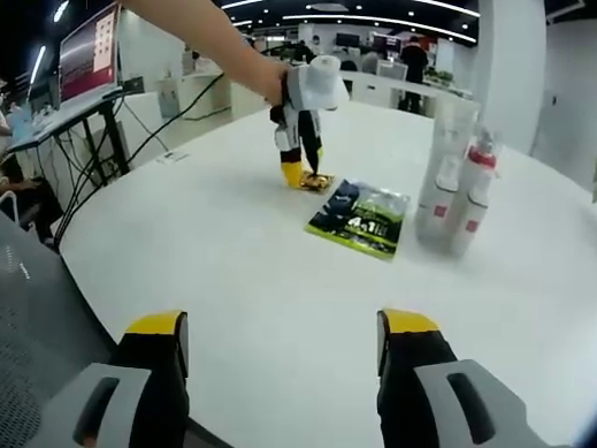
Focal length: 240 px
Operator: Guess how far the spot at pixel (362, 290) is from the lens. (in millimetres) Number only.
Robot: 239
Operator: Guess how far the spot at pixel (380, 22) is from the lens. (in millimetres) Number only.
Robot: 4120
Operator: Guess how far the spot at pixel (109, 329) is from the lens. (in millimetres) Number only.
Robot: 176
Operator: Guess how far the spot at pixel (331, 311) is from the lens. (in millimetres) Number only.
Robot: 221
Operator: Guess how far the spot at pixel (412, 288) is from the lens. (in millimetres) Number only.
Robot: 240
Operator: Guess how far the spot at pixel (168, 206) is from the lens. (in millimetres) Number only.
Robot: 342
